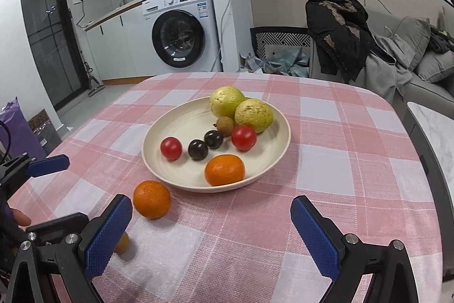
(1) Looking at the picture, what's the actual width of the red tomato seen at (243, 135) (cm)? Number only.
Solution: 3
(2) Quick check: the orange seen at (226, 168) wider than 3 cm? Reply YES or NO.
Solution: YES.
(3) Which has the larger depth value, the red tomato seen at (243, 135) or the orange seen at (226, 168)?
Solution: red tomato
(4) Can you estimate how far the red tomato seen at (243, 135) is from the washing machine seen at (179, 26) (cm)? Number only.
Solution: 163
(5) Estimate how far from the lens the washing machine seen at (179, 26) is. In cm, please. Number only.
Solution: 146
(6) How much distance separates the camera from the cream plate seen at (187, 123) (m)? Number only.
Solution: 0.32
